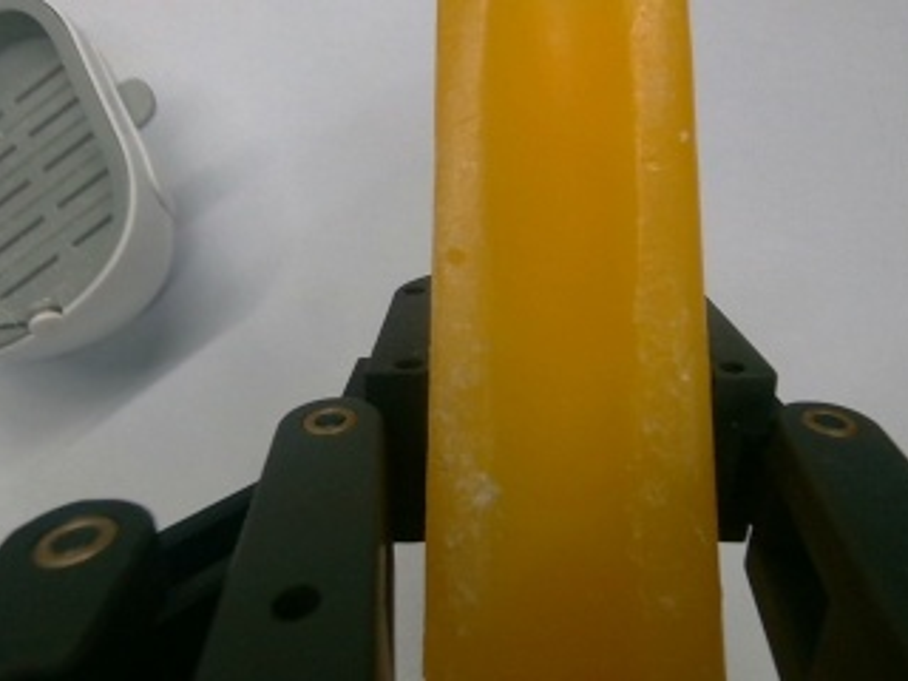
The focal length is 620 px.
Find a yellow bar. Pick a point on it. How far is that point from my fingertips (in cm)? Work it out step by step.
Where the fingertips would meet: at (532, 314), depth ≈ 10.8 cm
Yellow bar: at (568, 523), depth ≈ 7.0 cm
Ahead = object depth − fingertip depth = 7.0 − 10.8 = -3.8 cm
Right of the fingertips ≈ 0.3 cm
Down from the fingertips ≈ 2.5 cm
Distance = √(ahead² + right² + down²) = √((-3.8)² + 0.3² + 2.5²) = 4.6 cm
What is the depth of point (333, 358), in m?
0.23
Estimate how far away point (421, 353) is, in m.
0.09
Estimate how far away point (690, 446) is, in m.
0.07
